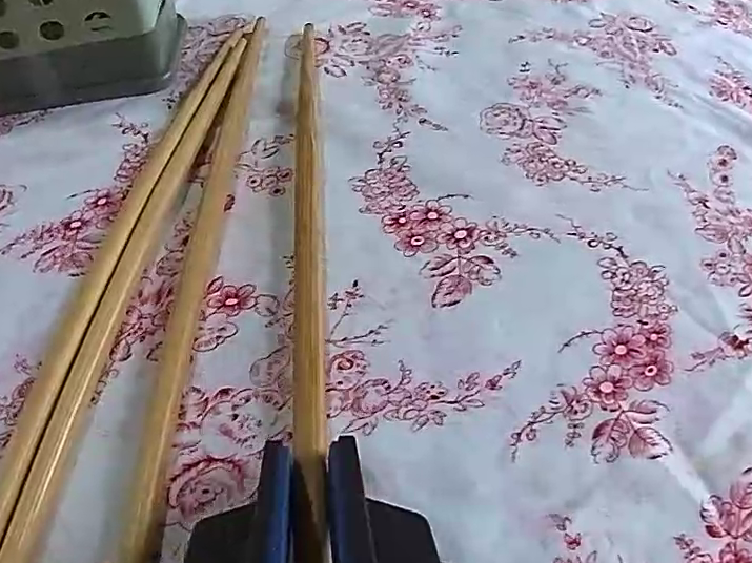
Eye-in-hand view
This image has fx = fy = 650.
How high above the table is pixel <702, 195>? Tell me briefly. It's 0.0 cm up.
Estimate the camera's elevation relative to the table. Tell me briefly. The camera is at 12.2 cm.
